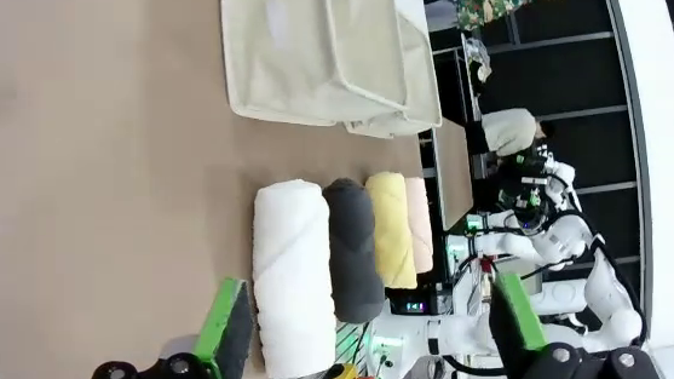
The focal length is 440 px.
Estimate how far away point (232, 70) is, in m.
0.468
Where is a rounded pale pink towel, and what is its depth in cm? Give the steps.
Position in the image: (420, 190)
Edges: (415, 178), (425, 271)
Apparent span = √((425 − 415)² + (271 − 178)²) = 94 px
Actual span ≈ 20.4 cm
Depth = focal length × actual span / apparent span = 440 × 20.4 / 94 = 95.5 cm
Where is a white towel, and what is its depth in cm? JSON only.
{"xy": [291, 242], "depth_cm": 44.1}
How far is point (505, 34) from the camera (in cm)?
404.9
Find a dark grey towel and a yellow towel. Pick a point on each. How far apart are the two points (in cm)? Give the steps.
Dark grey towel: at (358, 290), depth ≈ 59.6 cm
Yellow towel: at (385, 187), depth ≈ 78.9 cm
Offset across the image ≈ 14.1 cm
Depth offset = 78.9 − 59.6 = 19.3 cm
Distance = √(offset across the image² + depth offset²) = √(14.1² + 19.3²) = 23.9 cm
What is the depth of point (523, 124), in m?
3.396
